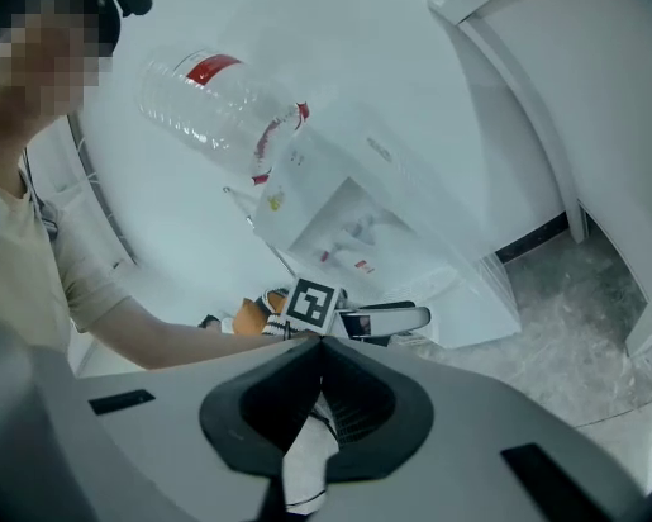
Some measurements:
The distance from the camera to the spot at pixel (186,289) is 93.8 in.
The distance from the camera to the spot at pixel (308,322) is 9.3 in.
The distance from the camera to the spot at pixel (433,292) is 15.0 in.
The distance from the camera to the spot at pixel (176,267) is 72.1 in.
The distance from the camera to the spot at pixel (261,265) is 45.5 in.
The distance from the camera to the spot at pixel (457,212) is 21.2 in.
